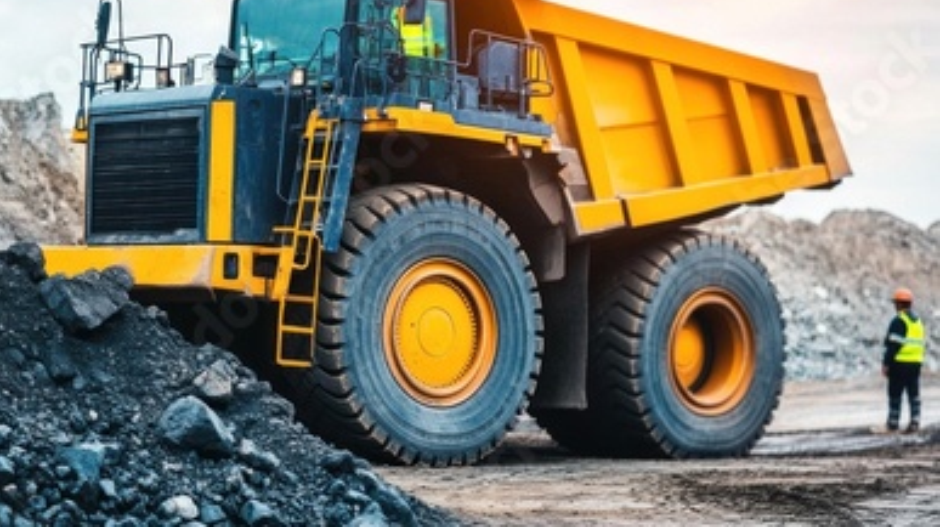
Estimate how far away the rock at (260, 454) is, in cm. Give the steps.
Edges: (238, 443), (279, 468)
Actual size ≈ 19.1 cm
Size in pixels = √((279 - 238)² + (468 - 443)²) = 48 px
Focal length ≈ 1740 px
Depth = focal length · actual size / size in pixels = 1740 · 19.1 / 48 = 692.4 cm
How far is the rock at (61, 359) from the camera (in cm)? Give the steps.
Edges: (49, 342), (70, 382)
Actual size ≈ 19.0 cm
Size in pixels = √((70 - 49)² + (382 - 342)²) = 45 px
Depth = focal length · actual size / size in pixels = 1740 · 19.0 / 45 = 734.7 cm
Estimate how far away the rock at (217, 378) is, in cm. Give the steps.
Edges: (202, 397), (232, 368)
Actual size ≈ 18.2 cm
Size in pixels = √((232 - 202)² + (397 - 368)²) = 42 px
Depth = focal length · actual size / size in pixels = 1740 · 18.2 / 42 = 754.0 cm
